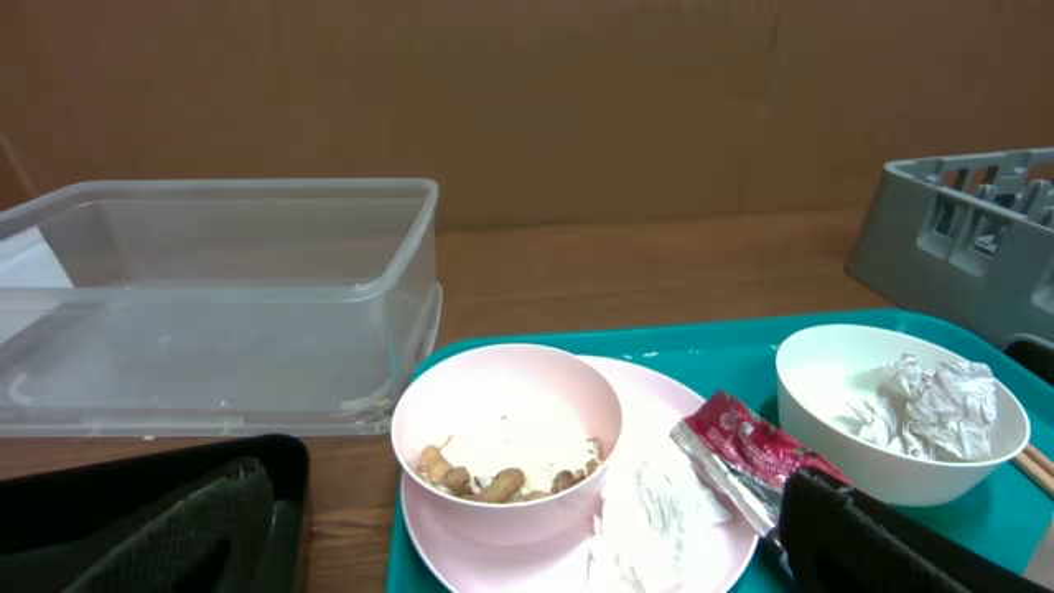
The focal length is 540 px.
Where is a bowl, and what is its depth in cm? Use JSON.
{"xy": [529, 381], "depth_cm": 33.4}
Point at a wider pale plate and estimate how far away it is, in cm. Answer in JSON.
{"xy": [473, 567], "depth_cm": 25.2}
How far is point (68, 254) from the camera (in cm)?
43.3
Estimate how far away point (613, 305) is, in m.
0.468
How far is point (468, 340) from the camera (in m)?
0.396
